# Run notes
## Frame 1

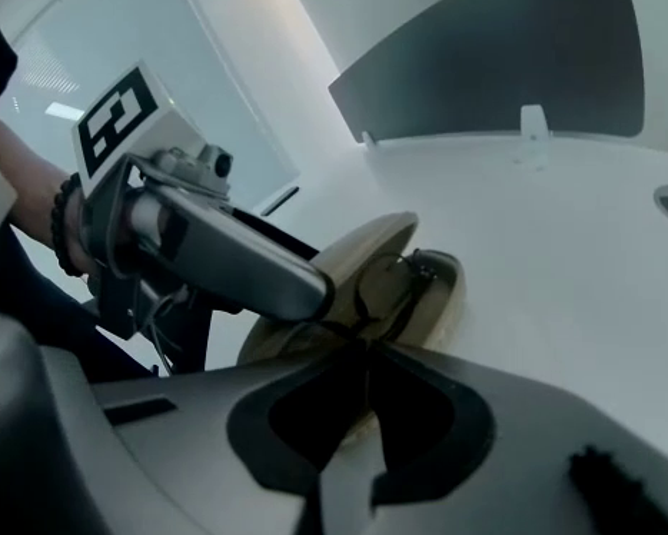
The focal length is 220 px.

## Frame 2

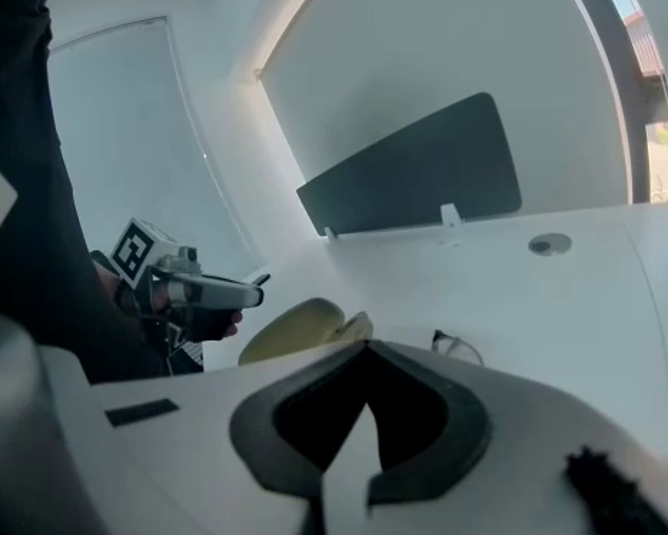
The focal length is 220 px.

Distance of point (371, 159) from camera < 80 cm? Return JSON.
{"estimate": true}
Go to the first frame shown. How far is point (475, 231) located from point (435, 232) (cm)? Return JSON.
{"estimate_cm": 4.5}
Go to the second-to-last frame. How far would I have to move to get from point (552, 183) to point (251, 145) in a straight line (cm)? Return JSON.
{"estimate_cm": 106.4}
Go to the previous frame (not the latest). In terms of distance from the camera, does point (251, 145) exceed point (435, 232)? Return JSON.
{"estimate": true}
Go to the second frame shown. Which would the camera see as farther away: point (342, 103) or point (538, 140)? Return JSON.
{"estimate": "point (342, 103)"}
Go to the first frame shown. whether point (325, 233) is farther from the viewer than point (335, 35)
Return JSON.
{"estimate": false}
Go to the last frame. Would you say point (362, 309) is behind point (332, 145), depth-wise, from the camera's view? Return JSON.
{"estimate": false}
